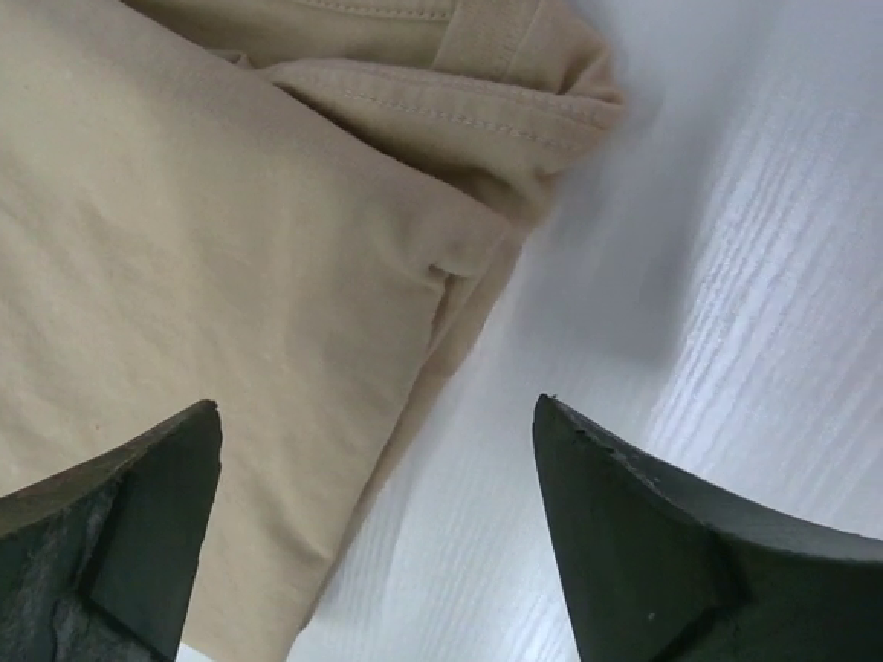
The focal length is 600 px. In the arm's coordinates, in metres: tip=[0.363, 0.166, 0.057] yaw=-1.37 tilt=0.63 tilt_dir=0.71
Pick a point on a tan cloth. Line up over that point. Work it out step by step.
Tan cloth: at (252, 184)
Going straight down, the gripper lands at: (414, 367)
Error right in the image ≈ -0.044 m
Error up in the image ≈ 0.051 m
Image right, in the arm's axes = (cos(yaw), sin(yaw)) = (cos(-1.37), sin(-1.37)) = (0.199, -0.980)
Image up, in the arm's axes = (-sin(yaw), cos(yaw)) = (0.980, 0.199)
Move = error right * image right + error up * image up = -0.044 * (0.199, -0.980) + 0.051 * (0.980, 0.199) = (0.041, 0.053) m
Target = tip + move = (0.363, 0.166) + (0.041, 0.053) = (0.404, 0.219) m
Distance to move = sqrt(0.041^2 + 0.053^2) = 0.067 m
Lined up before the move (within 0.02 m)? 0.067 >= 0.02, so no
